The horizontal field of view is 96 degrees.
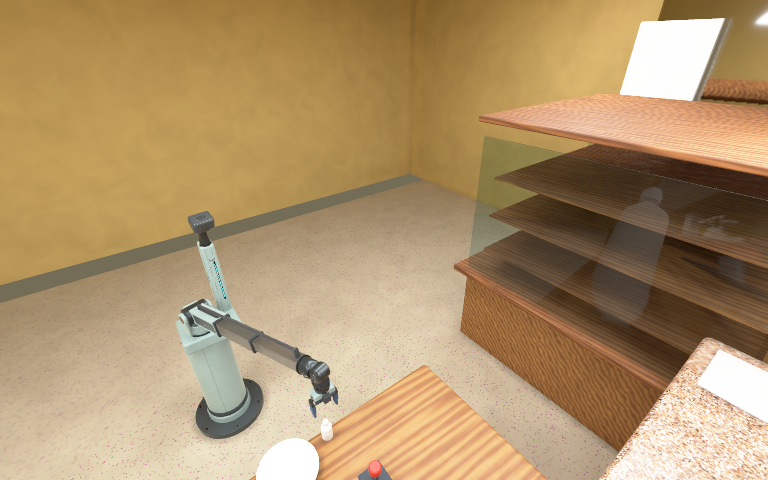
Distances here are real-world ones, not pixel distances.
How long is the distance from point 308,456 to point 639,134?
89.71 inches

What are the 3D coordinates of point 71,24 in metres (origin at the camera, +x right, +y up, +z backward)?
(-3.262, 2.249, -3.647)

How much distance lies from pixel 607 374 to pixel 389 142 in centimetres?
541.5

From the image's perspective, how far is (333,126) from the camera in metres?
5.889

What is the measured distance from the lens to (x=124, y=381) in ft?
9.566

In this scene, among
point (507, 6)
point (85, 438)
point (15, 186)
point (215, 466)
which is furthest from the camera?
point (507, 6)

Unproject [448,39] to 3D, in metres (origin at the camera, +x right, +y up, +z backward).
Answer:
(1.024, 3.184, -5.549)

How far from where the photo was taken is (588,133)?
1.883 meters

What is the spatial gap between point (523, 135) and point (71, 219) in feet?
19.713

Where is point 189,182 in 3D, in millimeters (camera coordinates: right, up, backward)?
(-2729, 807, -4903)

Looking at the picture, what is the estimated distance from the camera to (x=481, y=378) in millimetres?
2892

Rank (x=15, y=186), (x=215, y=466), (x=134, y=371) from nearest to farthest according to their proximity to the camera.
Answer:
1. (x=215, y=466)
2. (x=134, y=371)
3. (x=15, y=186)

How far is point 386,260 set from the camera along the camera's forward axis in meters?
4.467

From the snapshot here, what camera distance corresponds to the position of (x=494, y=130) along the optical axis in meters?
5.382

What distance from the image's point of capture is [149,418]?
2624 millimetres

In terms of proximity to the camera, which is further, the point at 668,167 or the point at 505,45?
the point at 505,45

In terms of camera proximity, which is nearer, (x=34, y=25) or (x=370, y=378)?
(x=370, y=378)

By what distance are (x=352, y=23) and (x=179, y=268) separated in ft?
14.328

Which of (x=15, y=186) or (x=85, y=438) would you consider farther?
(x=15, y=186)

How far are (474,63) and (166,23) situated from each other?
161.70 inches

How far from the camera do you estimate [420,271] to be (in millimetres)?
4244

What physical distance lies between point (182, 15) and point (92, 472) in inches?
181.65

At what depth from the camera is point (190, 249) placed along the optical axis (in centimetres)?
477.5
